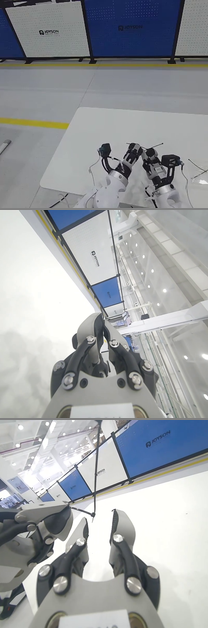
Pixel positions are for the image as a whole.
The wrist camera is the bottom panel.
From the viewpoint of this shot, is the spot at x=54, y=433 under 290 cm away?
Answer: No.
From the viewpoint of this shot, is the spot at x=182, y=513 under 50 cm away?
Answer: Yes.
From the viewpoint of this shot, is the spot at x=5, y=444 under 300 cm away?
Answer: No.
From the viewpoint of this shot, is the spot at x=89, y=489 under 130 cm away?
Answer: No.
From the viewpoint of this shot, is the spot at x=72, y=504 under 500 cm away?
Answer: Yes.
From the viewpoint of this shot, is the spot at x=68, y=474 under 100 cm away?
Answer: No.
